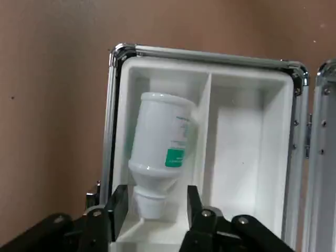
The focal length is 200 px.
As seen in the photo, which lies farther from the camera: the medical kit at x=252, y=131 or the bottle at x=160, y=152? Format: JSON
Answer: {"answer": "medical kit"}
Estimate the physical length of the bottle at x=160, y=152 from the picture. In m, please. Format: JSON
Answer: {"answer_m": 0.102}
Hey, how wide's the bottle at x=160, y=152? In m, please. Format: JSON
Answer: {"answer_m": 0.041}
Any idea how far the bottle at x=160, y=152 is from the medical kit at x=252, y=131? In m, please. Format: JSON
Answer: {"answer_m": 0.102}
